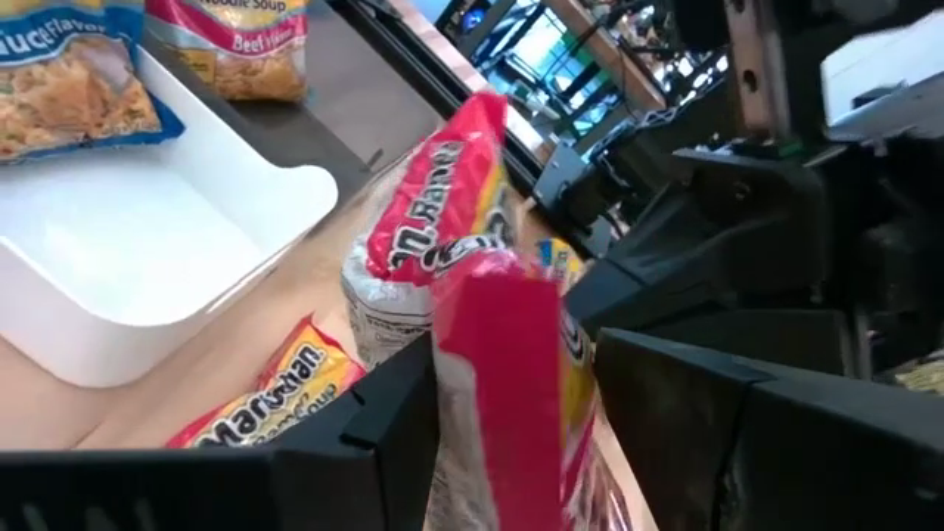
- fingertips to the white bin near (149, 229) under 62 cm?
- Yes
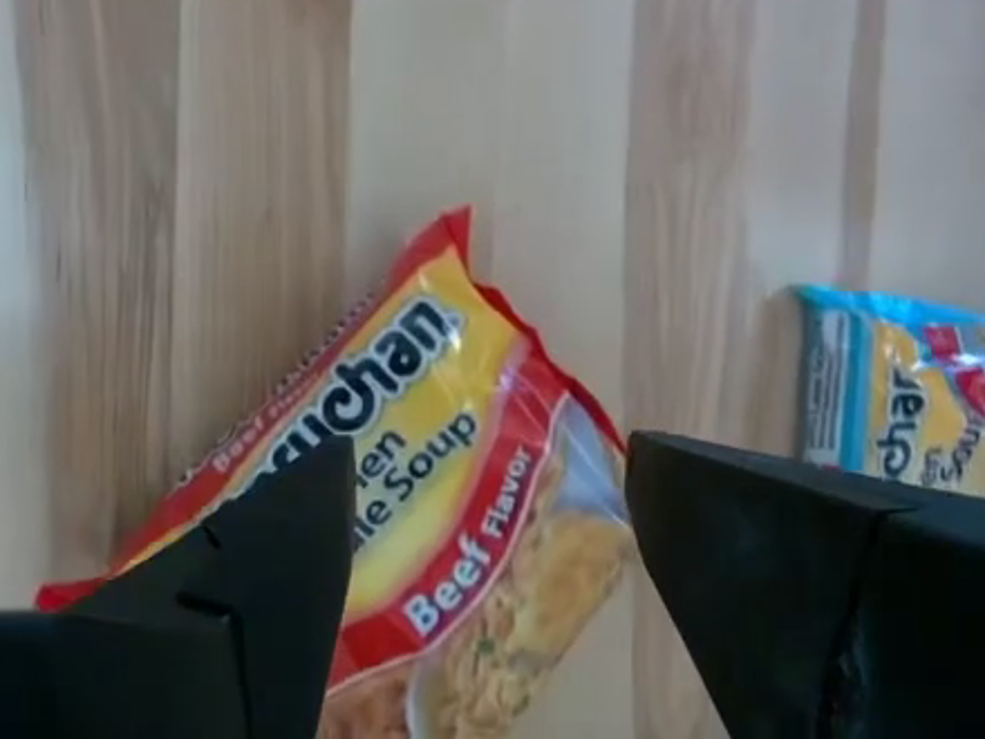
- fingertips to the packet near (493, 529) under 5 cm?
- No
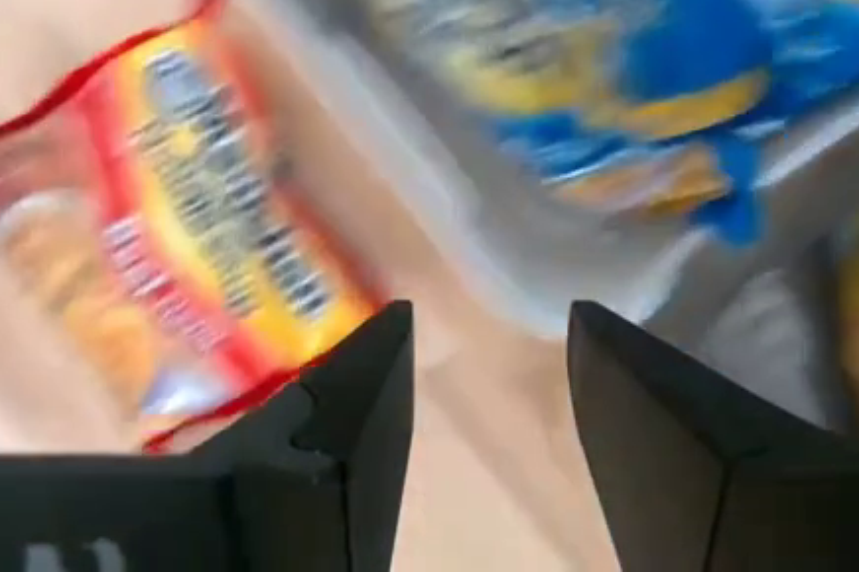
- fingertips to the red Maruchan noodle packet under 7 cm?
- No
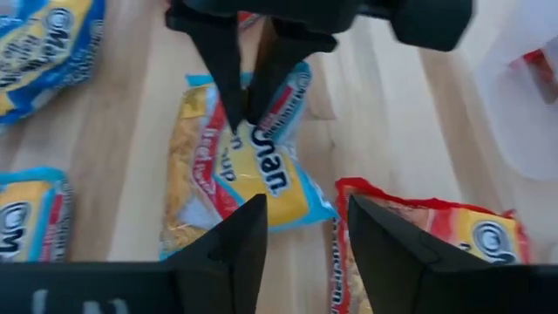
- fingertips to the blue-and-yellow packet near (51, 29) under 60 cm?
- Yes
